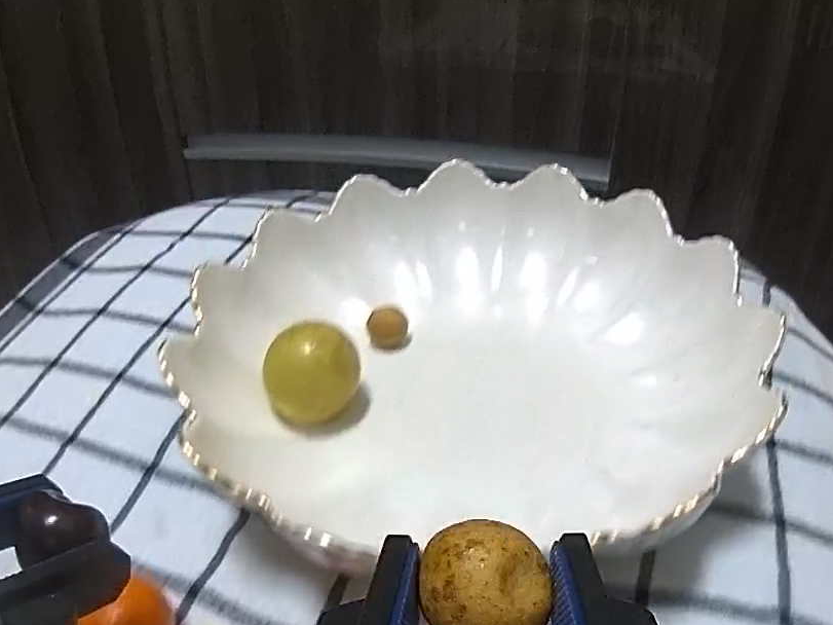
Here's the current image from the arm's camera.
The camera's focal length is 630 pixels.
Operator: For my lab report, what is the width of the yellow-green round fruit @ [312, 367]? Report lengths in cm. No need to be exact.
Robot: I'd put it at 5 cm.
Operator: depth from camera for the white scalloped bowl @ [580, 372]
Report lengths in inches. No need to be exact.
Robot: Somewhere near 13 in.
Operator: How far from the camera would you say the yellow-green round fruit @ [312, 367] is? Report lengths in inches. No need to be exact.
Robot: I'd say 11 in.
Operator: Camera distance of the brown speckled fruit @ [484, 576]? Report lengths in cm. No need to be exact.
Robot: Approximately 11 cm.
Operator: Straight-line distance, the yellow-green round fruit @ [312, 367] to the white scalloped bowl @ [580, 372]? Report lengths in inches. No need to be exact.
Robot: Close to 6 in.
